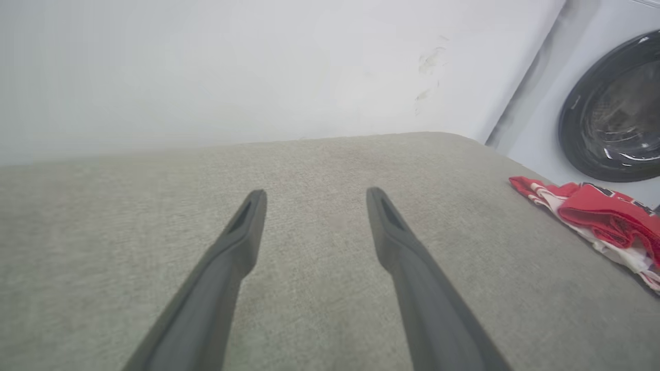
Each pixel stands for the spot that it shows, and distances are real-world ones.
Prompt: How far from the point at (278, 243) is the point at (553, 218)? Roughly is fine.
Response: approx. 33 cm

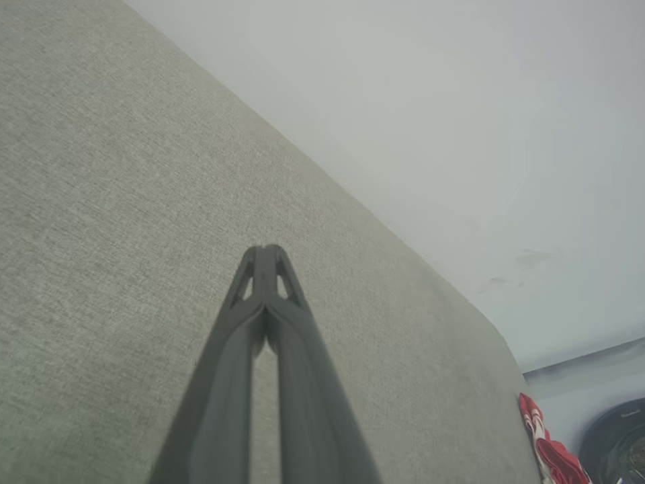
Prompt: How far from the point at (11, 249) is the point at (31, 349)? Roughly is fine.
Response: approx. 5 cm

